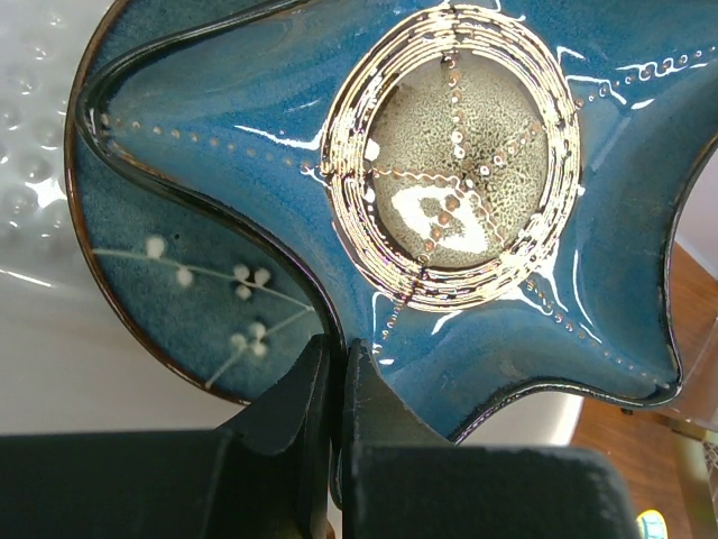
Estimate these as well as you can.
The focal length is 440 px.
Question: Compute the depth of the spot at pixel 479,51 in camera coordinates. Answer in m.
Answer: The depth is 0.144 m.

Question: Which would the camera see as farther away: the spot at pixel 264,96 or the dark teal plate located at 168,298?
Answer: It's the dark teal plate located at 168,298.

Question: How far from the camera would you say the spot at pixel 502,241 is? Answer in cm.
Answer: Close to 16.4 cm.

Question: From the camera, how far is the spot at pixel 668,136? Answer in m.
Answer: That's 0.158 m.

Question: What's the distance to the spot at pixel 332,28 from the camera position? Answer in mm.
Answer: Depth: 125 mm.

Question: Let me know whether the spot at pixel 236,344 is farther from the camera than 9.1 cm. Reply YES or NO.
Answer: YES

